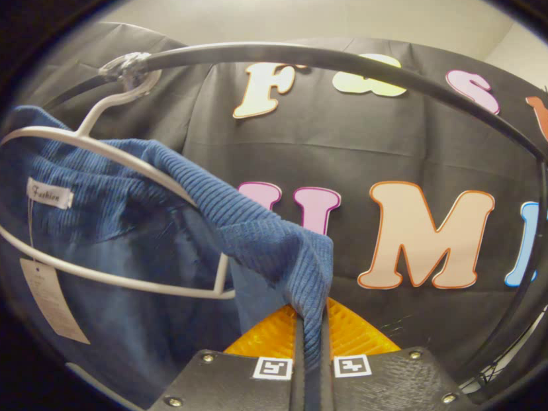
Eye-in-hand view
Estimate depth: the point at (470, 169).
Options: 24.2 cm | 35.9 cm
35.9 cm
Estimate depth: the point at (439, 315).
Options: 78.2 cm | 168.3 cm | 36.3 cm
36.3 cm
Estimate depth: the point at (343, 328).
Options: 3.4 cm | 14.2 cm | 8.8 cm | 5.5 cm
8.8 cm
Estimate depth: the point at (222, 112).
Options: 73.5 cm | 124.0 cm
73.5 cm
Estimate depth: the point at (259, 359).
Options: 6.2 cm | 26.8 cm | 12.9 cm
6.2 cm
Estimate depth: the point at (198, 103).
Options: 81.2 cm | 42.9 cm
81.2 cm
